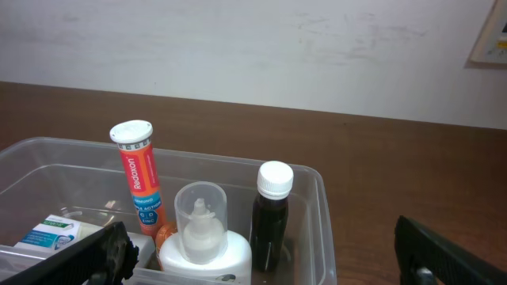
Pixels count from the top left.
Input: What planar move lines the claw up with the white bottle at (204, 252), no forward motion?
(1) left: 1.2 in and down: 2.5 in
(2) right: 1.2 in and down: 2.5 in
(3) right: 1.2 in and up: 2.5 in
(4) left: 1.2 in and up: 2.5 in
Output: (1) left: 1.2 in and down: 2.5 in
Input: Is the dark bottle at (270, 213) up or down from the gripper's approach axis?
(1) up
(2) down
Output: (2) down
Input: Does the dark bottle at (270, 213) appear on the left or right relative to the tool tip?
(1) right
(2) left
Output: (1) right
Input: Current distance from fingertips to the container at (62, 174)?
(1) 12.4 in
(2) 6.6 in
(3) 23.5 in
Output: (1) 12.4 in
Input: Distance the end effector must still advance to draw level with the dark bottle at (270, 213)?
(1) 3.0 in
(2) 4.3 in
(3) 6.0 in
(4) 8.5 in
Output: (2) 4.3 in
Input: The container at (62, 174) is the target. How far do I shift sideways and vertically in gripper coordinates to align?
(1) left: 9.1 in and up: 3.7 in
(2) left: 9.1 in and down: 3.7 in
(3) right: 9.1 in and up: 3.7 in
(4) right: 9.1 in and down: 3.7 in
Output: (2) left: 9.1 in and down: 3.7 in
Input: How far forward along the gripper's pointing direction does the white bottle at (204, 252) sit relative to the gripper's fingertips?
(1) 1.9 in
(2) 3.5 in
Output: (1) 1.9 in
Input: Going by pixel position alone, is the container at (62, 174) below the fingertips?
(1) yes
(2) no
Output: (2) no
